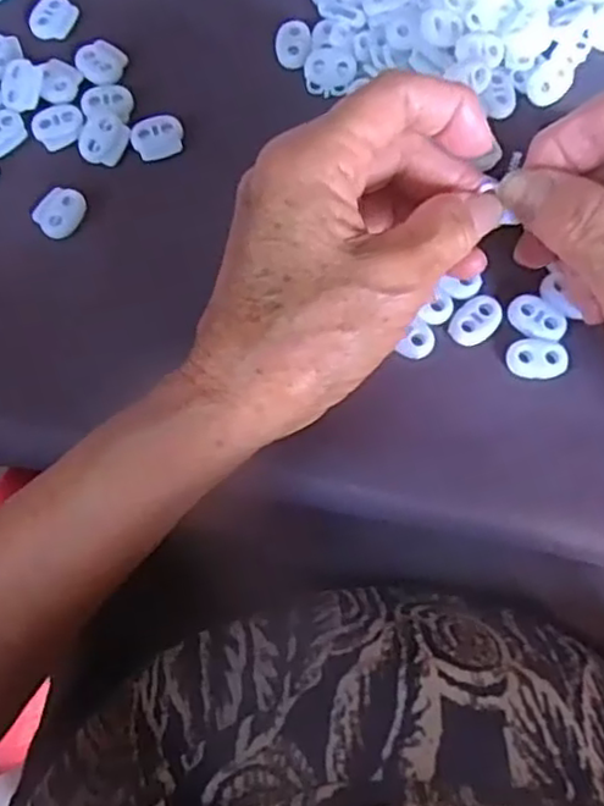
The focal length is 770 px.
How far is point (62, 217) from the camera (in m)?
0.32
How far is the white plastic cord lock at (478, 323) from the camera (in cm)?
30.2
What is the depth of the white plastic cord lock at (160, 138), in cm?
33.2
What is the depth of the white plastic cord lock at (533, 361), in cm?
29.9
